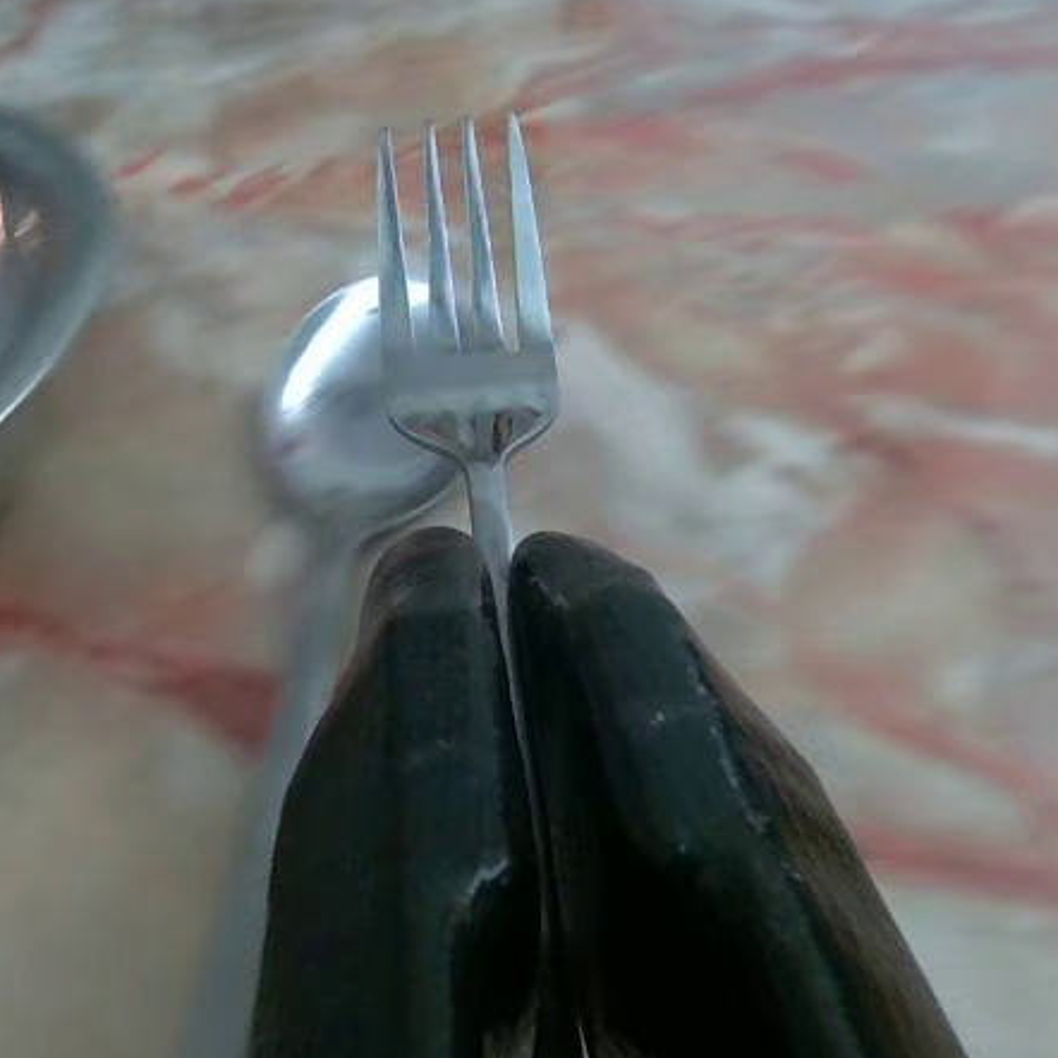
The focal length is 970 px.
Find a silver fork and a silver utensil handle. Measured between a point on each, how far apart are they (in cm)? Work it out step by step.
Silver fork: pixel (475, 396), depth: about 13.4 cm
Silver utensil handle: pixel (293, 724), depth: about 13.8 cm
Gap across the image: about 5.3 cm
Depth gap = 13.8 - 13.4 = 0.4 cm
Distance = sqrt(gap across the image^2 + depth gap^2) = sqrt(5.3^2 + 0.4^2) = 5.3 cm
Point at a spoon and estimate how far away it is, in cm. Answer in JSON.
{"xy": [331, 451], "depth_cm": 16.9}
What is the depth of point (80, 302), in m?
0.141
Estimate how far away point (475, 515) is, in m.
0.125
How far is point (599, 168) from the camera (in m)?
0.272
